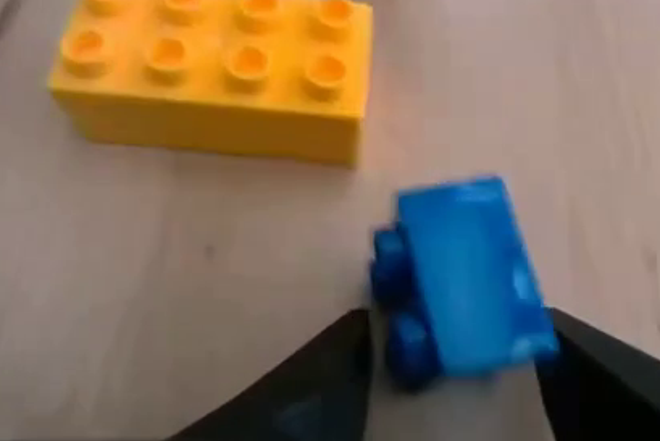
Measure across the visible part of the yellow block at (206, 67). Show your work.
Actual size ≈ 6.0 cm
Opposite edges: (59, 51), (368, 86)
Size in the image = √((368 − 59)² + (86 − 51)²) = 311 px
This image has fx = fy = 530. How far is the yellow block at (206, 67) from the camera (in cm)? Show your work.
Depth = focal length × actual size / size in the image = 530 × 6.0 / 311 = 10.2 cm
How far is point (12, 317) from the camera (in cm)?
10.3
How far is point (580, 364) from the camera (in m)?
0.085
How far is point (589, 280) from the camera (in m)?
0.119
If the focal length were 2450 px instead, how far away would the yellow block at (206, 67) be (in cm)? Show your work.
Depth = focal length × actual size / size in the image = 2450 × 6.0 / 311 = 47.3 cm
